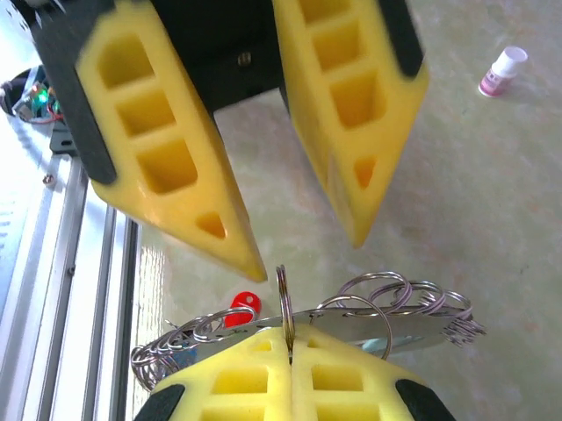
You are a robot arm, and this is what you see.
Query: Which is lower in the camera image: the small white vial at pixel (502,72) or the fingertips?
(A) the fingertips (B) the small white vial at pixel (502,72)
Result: (A) the fingertips
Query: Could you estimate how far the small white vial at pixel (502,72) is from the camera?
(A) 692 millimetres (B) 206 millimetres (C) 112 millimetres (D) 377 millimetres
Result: (D) 377 millimetres
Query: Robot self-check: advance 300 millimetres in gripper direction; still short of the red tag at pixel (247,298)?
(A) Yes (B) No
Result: (B) No
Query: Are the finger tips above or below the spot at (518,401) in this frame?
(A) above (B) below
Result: (A) above
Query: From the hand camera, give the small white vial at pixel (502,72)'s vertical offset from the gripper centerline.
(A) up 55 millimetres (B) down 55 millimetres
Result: (A) up 55 millimetres
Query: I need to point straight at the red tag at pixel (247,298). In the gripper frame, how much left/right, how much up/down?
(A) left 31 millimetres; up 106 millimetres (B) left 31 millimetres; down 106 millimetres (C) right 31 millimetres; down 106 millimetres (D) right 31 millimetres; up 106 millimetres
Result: (B) left 31 millimetres; down 106 millimetres
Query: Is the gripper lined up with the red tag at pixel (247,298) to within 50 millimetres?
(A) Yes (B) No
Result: (B) No
